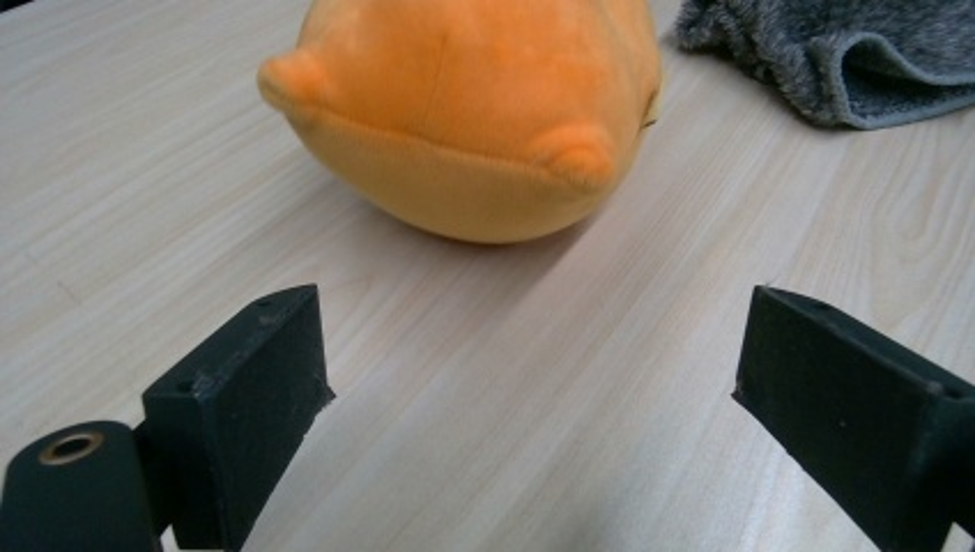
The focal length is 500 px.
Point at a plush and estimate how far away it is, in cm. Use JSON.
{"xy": [472, 104], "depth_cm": 13.2}
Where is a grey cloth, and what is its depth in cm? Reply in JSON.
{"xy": [868, 60], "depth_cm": 23.7}
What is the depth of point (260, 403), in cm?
7.4
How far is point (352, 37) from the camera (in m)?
0.135
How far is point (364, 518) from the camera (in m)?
0.146
